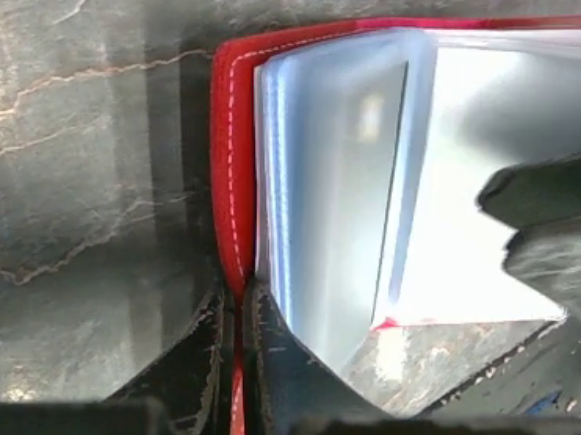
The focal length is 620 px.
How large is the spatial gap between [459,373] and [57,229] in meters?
0.225

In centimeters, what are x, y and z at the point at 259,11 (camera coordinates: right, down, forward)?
(-0.7, -4.8, 14.1)

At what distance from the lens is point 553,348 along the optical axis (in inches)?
15.02

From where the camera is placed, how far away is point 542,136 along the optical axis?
0.192 metres

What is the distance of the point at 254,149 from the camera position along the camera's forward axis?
0.435 ft

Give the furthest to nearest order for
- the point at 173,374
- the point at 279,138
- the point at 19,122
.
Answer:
the point at 279,138 → the point at 19,122 → the point at 173,374

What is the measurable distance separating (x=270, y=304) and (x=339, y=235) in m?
0.039

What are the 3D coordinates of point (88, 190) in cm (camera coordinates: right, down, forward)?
(-4.2, -0.6, 12.4)

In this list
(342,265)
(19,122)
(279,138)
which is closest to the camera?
(19,122)

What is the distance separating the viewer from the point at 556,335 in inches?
14.90

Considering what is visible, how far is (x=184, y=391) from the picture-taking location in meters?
0.082

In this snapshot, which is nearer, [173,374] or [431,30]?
[173,374]

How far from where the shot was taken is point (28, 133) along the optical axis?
0.366 feet

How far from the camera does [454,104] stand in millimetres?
181

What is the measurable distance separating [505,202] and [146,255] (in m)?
0.099

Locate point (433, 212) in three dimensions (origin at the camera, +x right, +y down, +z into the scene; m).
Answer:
(0.044, -0.002, 0.194)

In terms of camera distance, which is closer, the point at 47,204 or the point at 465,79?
the point at 47,204

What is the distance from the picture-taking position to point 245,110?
0.415 ft

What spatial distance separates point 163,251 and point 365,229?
58mm

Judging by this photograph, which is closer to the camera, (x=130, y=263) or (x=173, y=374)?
(x=173, y=374)

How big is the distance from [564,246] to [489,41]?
68mm

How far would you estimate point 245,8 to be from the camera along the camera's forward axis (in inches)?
5.43
